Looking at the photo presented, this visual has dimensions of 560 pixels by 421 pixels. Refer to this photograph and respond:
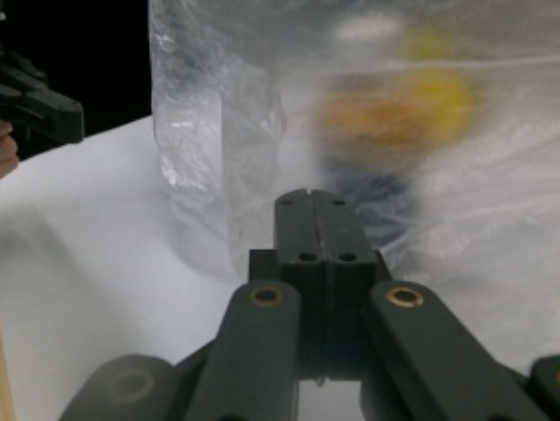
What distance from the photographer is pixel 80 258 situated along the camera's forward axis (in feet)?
1.150

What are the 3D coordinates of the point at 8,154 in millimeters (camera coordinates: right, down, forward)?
(-211, -43, 329)

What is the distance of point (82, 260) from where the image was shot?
34.9cm

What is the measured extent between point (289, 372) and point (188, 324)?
0.788 feet

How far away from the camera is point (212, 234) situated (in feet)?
1.166

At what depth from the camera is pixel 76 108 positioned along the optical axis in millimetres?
270

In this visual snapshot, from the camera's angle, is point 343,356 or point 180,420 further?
point 343,356

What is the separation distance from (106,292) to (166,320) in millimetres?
60

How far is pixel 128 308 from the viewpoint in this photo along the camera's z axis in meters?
0.298

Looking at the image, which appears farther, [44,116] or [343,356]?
[44,116]

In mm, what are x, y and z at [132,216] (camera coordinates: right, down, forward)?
(-134, 5, 392)

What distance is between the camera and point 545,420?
48 millimetres

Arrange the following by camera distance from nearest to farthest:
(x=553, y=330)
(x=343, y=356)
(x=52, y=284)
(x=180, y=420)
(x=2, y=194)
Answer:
1. (x=180, y=420)
2. (x=343, y=356)
3. (x=553, y=330)
4. (x=52, y=284)
5. (x=2, y=194)

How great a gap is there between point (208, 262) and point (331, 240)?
251 millimetres

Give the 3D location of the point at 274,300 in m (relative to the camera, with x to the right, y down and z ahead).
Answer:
(-0.001, 0.015, 0.072)

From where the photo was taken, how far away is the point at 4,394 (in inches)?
10.01

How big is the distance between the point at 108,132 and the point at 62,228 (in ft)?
0.699

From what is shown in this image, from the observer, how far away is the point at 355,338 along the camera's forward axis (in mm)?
81

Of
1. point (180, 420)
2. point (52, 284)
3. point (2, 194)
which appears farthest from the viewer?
point (2, 194)

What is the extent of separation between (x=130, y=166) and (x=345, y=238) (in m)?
0.430

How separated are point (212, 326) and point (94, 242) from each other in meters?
0.153

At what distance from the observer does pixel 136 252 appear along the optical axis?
0.348 meters
